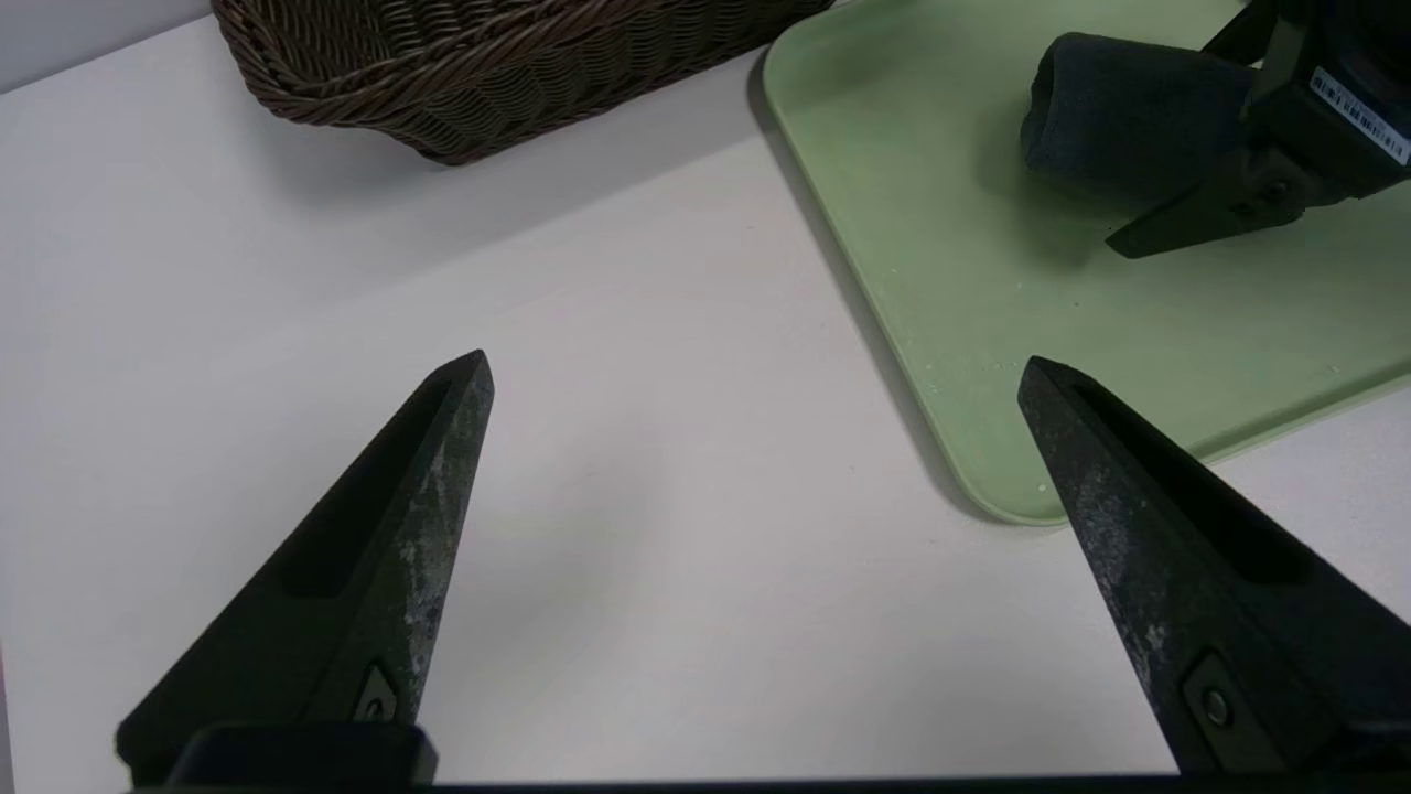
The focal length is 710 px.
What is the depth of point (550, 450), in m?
0.32
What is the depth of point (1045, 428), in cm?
11.6
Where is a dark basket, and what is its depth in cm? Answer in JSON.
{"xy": [463, 75], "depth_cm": 26.5}
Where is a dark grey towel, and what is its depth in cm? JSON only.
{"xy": [1129, 130], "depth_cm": 29.0}
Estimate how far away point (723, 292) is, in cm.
33.5
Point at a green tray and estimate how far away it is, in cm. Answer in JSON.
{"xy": [1241, 332], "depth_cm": 30.4}
